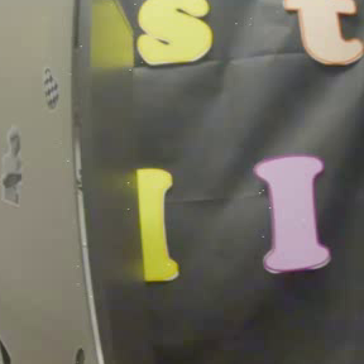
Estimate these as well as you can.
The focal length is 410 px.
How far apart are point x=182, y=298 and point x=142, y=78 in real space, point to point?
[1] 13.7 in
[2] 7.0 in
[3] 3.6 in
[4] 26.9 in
[4]
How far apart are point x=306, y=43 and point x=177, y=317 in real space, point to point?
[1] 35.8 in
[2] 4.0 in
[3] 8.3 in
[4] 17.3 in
[1]
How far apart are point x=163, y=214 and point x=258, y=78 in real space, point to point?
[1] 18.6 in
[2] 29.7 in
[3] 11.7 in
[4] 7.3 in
[1]
